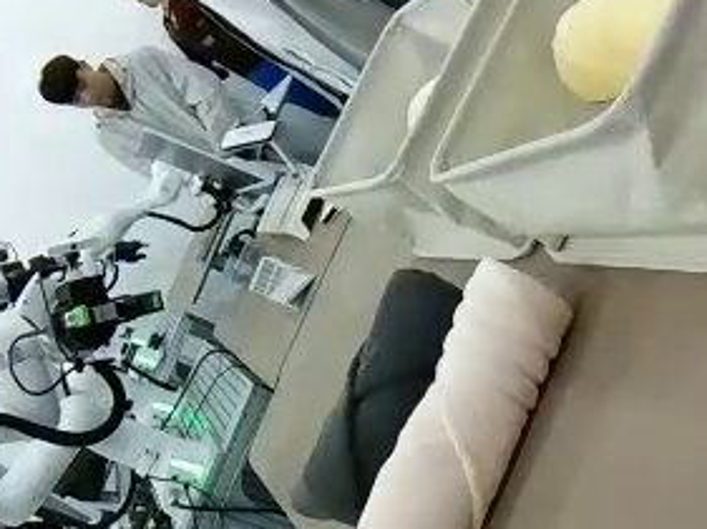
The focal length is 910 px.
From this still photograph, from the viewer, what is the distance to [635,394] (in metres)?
0.50

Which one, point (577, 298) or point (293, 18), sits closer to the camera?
point (577, 298)

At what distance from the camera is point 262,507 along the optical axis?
2.17 metres

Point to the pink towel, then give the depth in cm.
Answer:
[469, 421], 57.0 cm

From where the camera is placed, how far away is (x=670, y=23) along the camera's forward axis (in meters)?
0.39

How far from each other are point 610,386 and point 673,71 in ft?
0.71

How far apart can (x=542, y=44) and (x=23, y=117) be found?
4495 mm

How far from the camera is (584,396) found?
0.55 meters

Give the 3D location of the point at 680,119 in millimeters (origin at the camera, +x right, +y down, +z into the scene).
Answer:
(149, -70, 397)

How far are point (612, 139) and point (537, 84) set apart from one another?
0.898 ft

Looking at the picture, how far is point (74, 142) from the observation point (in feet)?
15.58

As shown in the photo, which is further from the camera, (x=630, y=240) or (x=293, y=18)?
(x=293, y=18)

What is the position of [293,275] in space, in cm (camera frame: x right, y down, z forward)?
(-15.4, 2.7, 231.0)

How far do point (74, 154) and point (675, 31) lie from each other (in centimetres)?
468.7

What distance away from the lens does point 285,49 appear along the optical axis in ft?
7.45

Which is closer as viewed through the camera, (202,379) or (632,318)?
(632,318)

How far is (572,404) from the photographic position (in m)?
0.56

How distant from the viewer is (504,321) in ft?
1.92
